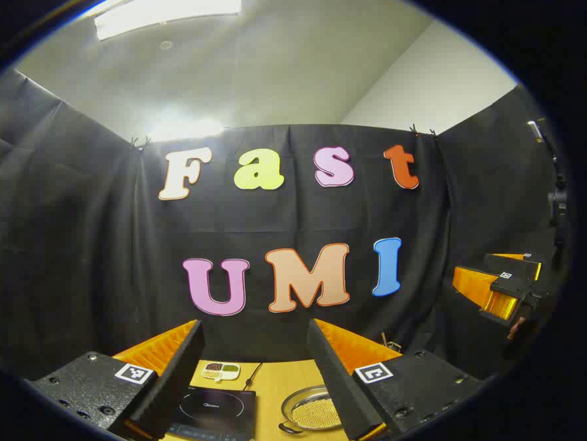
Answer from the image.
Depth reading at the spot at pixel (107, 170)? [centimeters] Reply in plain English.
About 68.5 cm.
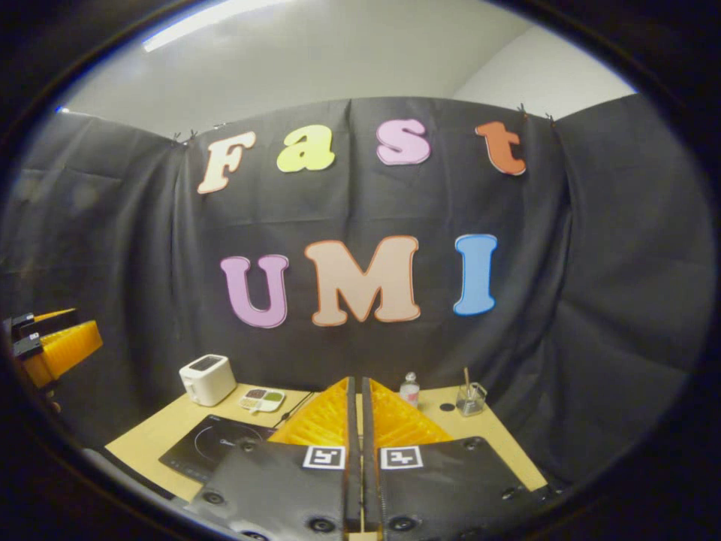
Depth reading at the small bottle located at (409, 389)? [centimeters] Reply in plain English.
About 61.9 cm.
